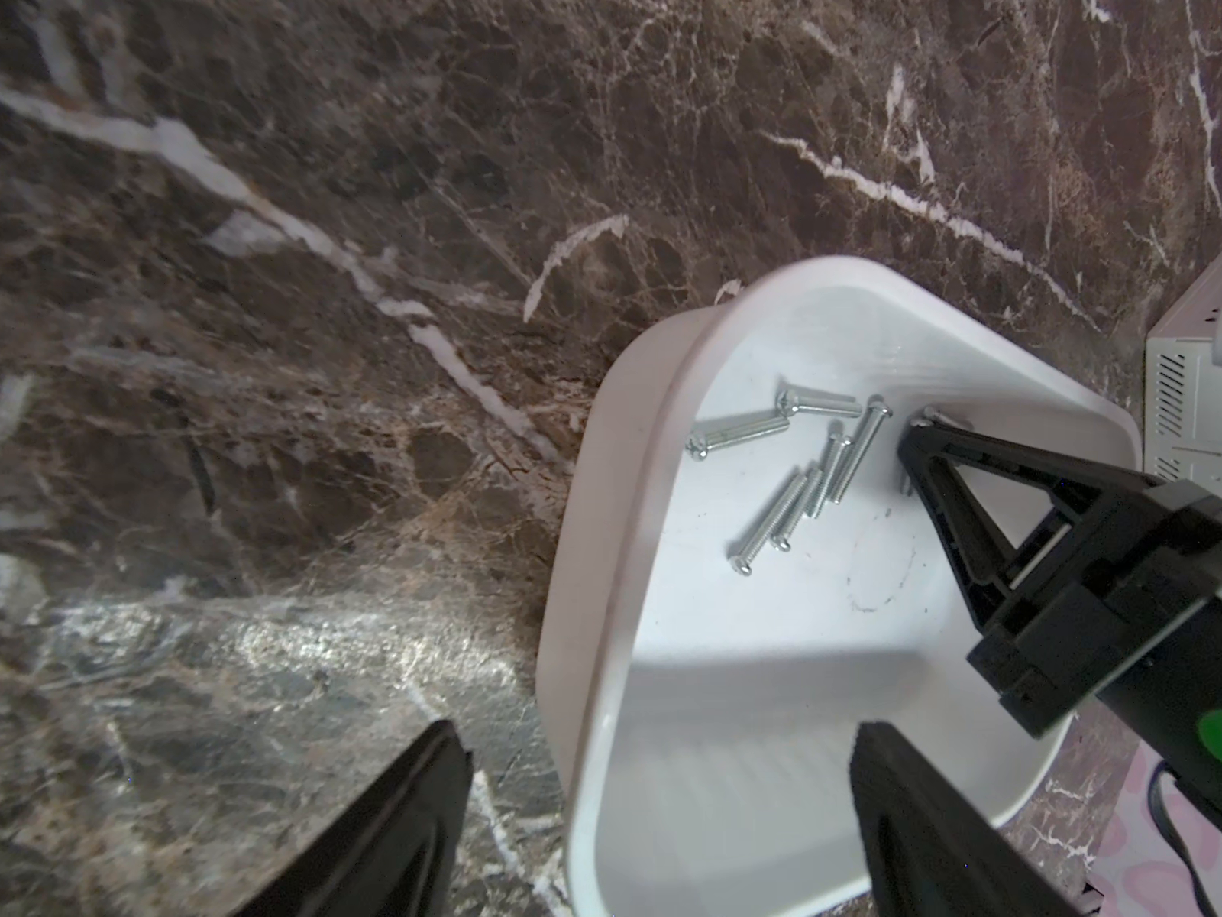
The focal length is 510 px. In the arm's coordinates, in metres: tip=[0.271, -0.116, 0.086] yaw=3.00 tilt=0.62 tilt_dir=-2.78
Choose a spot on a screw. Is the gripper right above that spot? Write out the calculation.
Screw: pixel (741, 558)
Where the gripper would land: (556, 619)
Gap right in the image ≈ 0.076 m
Gap up in the image ≈ -0.003 m
Image right, in the arm's axes = (cos(yaw), sin(yaw)) = (cos(3.00), sin(3.00)) = (-0.990, 0.141)
Image up, in the arm's axes = (-sin(yaw), cos(yaw)) = (-0.141, -0.990)
Move = gap right * image right + gap up * image up = 0.076 * (-0.990, 0.141) + (-0.003) * (-0.141, -0.990) = (-0.075, 0.014) m
Goal = tip + move = (0.271, -0.116) + (-0.075, 0.014) = (0.196, -0.102) m
Length of the move = sqrt((-0.075)^2 + 0.014^2) = 0.076 m
Lined up (within 0.02 m)? 0.076 >= 0.02, so no
